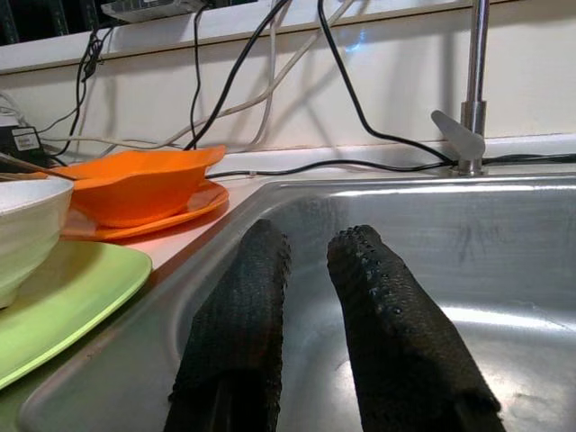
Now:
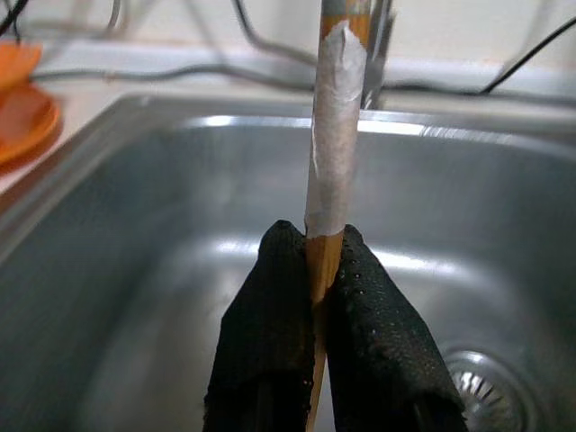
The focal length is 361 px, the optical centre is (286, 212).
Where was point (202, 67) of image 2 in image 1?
[323, 163]
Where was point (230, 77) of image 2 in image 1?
[347, 167]
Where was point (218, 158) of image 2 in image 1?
[342, 226]
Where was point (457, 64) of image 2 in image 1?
[554, 137]
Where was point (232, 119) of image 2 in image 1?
[354, 192]
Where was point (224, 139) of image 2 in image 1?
[348, 209]
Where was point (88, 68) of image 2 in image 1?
[237, 172]
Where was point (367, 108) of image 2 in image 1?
[470, 177]
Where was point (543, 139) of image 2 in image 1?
out of view
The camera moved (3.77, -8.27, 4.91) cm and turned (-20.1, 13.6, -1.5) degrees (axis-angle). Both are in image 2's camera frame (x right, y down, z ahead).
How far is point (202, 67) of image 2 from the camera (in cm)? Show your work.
In image 1: (323, 163)
Lens distortion: small
Corrected for the turn = (323, 163) rotated by (20.1, -13.6, 1.5) degrees = (238, 20)
Shift in y = 20 - 67 = -47 px
Pixels from centre = 20 - 212 = -192 px
Depth = (focal length × move down - pixels from centre × move ahead) / shift = (361 × (-8.27) - (-192) × 4.91) / (-47) = (-2985.47 - (-942.72)) / (-47) = -2042.75 / (-47) = 43.5 cm
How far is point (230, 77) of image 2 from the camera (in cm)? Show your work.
In image 1: (347, 167)
Lens distortion: small
Corrected for the turn = (347, 167) rotated by (20.1, -13.6, 1.5) degrees = (265, 28)
Shift in y = 28 - 77 = -49 px
Pixels from centre = 28 - 212 = -184 px
Depth = (focal length × move down - pixels from centre × move ahead) / shift = (361 × (-8.27) - (-184) × 4.91) / (-49) = (-2985.47 - (-903.44)) / (-49) = -2082.03 / (-49) = 42.5 cm
